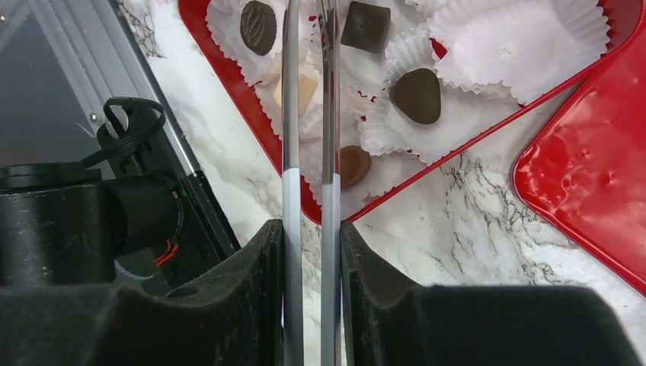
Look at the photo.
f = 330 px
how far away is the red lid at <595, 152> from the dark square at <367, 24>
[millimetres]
Around 153 mm.
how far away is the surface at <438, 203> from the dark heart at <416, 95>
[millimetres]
Around 74 mm.
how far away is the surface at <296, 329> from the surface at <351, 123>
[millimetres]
Around 136 mm.
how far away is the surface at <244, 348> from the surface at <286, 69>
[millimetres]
Around 112 mm.
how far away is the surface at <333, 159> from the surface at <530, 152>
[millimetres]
Around 133 mm.
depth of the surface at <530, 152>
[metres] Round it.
Roughly 0.20 m.
